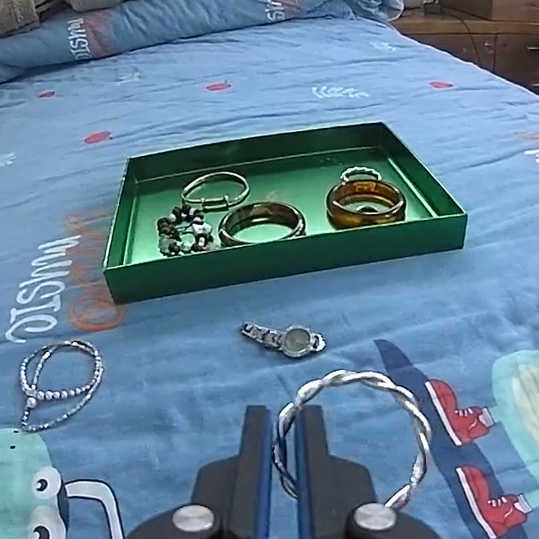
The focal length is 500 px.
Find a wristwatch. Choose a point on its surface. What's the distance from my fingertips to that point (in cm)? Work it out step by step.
Where the fingertips would meet: at (283, 417), depth ≈ 13.1 cm
Wristwatch: at (286, 339), depth ≈ 34.5 cm
Ahead = object depth − fingertip depth = 34.5 − 13.1 = 21.4 cm
Right of the fingertips ≈ 0.2 cm
Down from the fingertips ≈ 0.2 cm
Straight-line distance = √(ahead² + right² + down²) = √(21.4² + 0.2² + 0.2²) = 21.4 cm
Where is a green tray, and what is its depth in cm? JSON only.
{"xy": [291, 267], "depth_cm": 39.9}
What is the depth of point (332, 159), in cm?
56.2
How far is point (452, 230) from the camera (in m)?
0.404
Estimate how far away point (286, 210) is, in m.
0.462
